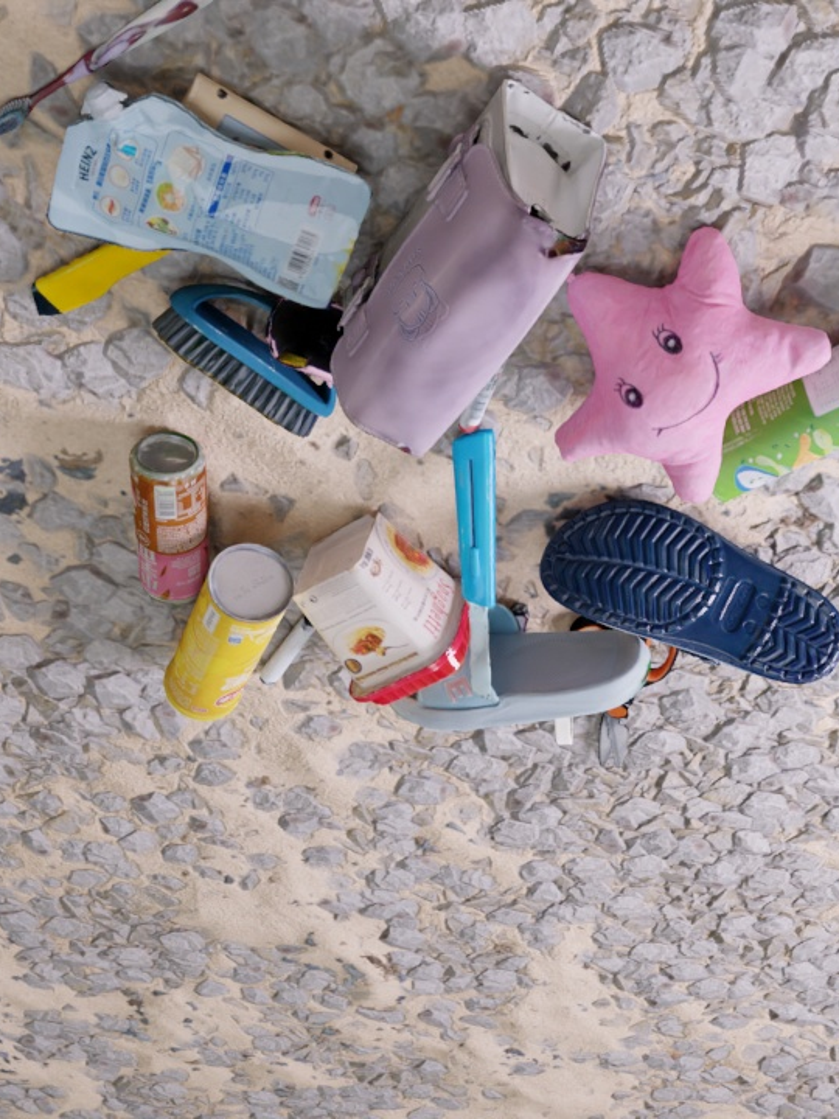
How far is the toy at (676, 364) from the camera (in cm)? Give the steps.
Edge pixels: (733, 254), (559, 454)
Physical size across the line of sight ≈ 18.5 cm
Size in pixels = √((733 - 559)² + (454 - 254)²) = 265 px
Focal length ≈ 1430 px
Depth = focal length · physical size / size in pixels = 1430 · 18.5 / 265 = 99.8 cm
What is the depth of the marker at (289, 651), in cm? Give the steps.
Edge pixels: (309, 623), (263, 684)
Physical size across the line of sight ≈ 6.8 cm
Size in pixels = √((309 - 263)² + (684 - 623)²) = 76 px
Depth = focal length · physical size / size in pixels = 1430 · 6.8 / 76 = 127.9 cm
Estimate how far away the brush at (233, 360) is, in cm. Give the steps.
Edge pixels: (171, 295), (335, 408)
Physical size across the line of sight ≈ 14.1 cm
Size in pixels = √((335 - 171)² + (408 - 295)²) = 199 px
Depth = focal length · physical size / size in pixels = 1430 · 14.1 / 199 = 101.3 cm
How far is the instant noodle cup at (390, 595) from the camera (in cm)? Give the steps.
Edge pixels: (337, 530), (423, 670)
Physical size across the line of sight ≈ 13.6 cm
Size in pixels = √((423 - 337)² + (670 - 530)²) = 164 px
Depth = focal length · physical size / size in pixels = 1430 · 13.6 / 164 = 118.6 cm
